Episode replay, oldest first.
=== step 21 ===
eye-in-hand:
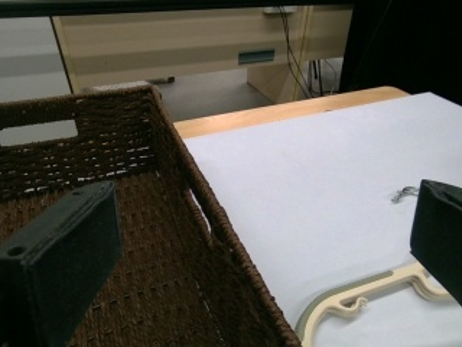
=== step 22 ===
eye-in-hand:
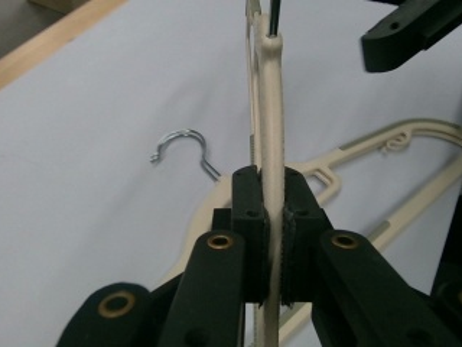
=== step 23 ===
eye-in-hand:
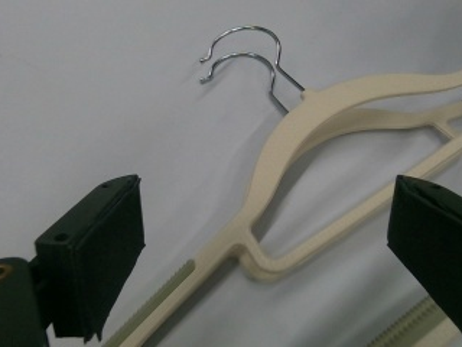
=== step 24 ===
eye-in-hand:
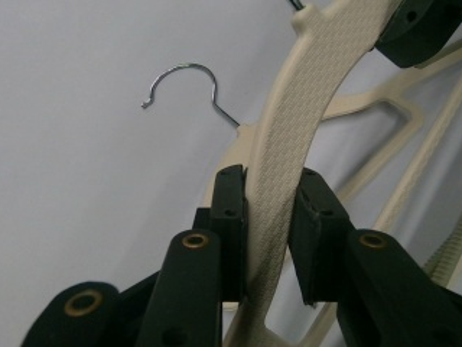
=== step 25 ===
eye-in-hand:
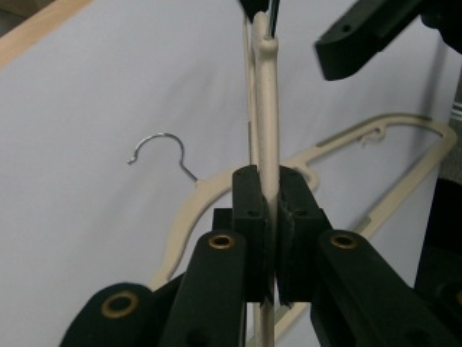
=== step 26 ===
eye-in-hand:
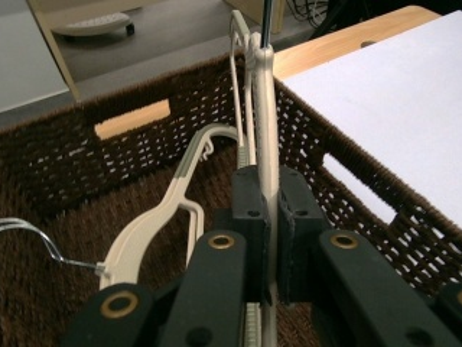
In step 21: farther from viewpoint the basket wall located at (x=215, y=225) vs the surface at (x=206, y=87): surface at (x=206, y=87)
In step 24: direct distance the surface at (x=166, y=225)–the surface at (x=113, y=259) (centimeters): 3.5
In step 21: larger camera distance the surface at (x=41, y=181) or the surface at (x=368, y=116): surface at (x=368, y=116)
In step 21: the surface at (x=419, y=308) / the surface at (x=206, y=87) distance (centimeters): 206.9
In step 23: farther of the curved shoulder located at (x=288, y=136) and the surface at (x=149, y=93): surface at (x=149, y=93)
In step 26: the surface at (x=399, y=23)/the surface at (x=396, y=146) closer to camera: surface at (x=396, y=146)
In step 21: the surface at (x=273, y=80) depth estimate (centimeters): 196.0
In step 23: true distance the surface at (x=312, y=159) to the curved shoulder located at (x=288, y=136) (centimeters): 2.5
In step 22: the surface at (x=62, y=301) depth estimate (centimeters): 24.0
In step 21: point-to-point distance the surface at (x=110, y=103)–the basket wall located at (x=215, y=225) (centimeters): 23.1
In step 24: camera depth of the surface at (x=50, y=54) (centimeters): 25.5
